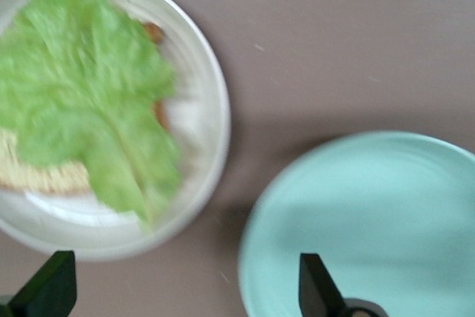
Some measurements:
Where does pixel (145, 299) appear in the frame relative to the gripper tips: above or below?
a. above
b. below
b. below
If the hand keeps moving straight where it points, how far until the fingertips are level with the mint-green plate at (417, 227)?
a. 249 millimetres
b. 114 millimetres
b. 114 millimetres
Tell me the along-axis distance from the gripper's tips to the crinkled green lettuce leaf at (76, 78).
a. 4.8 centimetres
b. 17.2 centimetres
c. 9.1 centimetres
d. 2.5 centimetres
c. 9.1 centimetres
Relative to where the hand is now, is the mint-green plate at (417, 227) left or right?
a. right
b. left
a. right
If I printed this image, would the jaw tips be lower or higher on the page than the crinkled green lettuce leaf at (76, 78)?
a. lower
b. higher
a. lower
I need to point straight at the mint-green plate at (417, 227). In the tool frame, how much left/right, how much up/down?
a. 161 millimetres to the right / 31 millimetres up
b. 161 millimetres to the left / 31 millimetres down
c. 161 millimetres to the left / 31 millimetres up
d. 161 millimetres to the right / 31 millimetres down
d. 161 millimetres to the right / 31 millimetres down
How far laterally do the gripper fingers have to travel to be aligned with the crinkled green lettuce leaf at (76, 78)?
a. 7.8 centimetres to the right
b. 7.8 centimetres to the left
b. 7.8 centimetres to the left
